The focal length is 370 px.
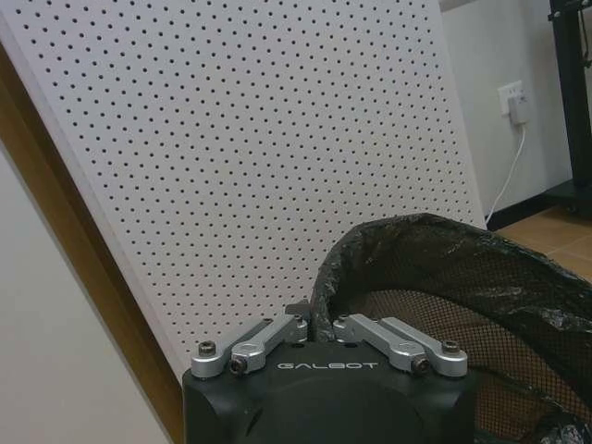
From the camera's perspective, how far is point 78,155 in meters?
0.456

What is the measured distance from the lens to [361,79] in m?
0.507

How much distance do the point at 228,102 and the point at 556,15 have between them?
101.0 centimetres

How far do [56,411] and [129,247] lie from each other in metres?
0.301

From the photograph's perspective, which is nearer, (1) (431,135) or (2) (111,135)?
(2) (111,135)

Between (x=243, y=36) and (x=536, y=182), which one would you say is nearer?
(x=243, y=36)

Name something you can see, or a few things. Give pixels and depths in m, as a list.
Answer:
- trash bin (436, 277): 0.301 m

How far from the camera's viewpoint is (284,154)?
50.9 centimetres

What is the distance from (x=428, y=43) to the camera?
1.695ft

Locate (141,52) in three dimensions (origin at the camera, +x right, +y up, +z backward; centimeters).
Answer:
(-19.0, 21.6, -44.7)

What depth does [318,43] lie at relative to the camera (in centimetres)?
48.4

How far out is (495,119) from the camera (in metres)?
1.132

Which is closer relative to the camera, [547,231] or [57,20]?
[57,20]

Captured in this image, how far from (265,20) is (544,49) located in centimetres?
106.9

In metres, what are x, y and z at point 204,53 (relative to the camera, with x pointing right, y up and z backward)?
(-0.116, 0.221, -0.460)

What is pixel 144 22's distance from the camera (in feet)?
1.443

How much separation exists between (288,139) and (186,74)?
15.4 centimetres

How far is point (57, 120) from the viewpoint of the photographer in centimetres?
44.5
